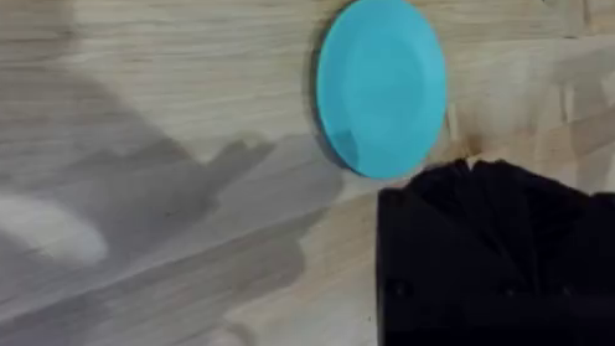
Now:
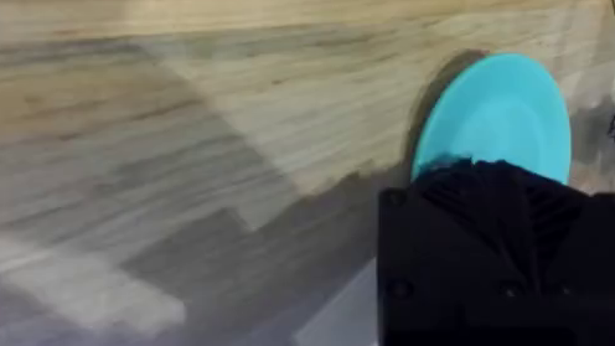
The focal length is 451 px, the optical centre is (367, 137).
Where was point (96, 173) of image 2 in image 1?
[66, 23]
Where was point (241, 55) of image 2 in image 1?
out of view
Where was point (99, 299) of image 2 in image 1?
[65, 103]
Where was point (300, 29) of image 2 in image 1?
out of view
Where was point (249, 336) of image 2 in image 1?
[173, 166]
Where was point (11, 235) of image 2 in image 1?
[14, 47]
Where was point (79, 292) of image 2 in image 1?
[53, 95]
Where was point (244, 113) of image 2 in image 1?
[170, 8]
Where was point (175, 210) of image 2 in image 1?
[118, 60]
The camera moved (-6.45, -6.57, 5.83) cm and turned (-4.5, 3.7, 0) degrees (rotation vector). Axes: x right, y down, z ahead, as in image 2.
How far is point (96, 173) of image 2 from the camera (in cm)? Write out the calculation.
In image 1: (66, 23)
Lens distortion: small
Without the rotation = (66, 23) rotated by (4.5, -3.7, 0) degrees = (14, -22)
Parallax in y = -22 - 173 = -195 px
Pixels from centre = -22 - 137 = -159 px
Depth = (focal length × move down - pixels from centre × move ahead) / parallax = (451 × (-6.57) - (-159) × 5.83) / (-195) = (-2963.07 - (-926.97)) / (-195) = -2036.1 / (-195) = 10.4 cm
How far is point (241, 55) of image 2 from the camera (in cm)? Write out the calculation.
In image 1: out of view, so can't triangulate
Depth by eye ≈ 12.8 cm
